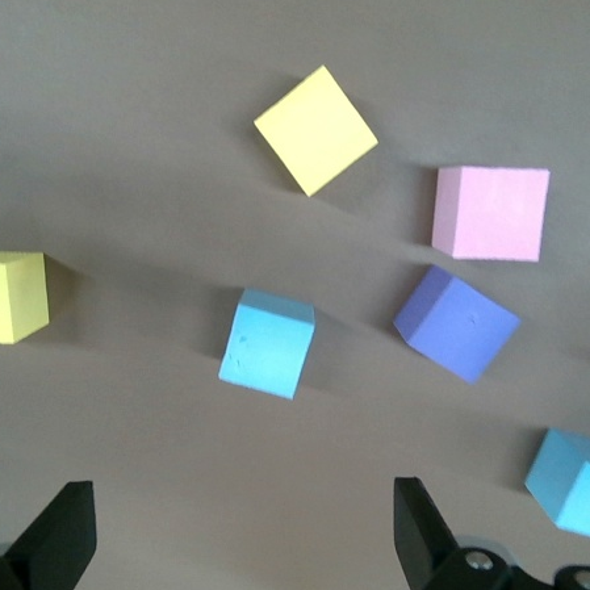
### Sorting by position in the frame with the lowest in the image listed first, which of the yellow block near (314, 129) or the purple block near (448, 321) comes first?
1: the purple block 2: the yellow block
1

### If the image were mistakenly rotated 180 degrees, which side of centre would the pink block near (489, 208) land on, left or right?
1: left 2: right
1

### If one person said the yellow block near (314, 129) is left of the purple block near (448, 321) and another said the purple block near (448, 321) is left of the yellow block near (314, 129), which claim would be wrong, the second claim or the first claim?
1: the first claim 2: the second claim
2

### Tap the yellow block near (314, 129) on its right side, camera view. Does the yellow block near (314, 129) end up farther or closer, relative to the purple block near (448, 321)?
1: farther 2: closer
1

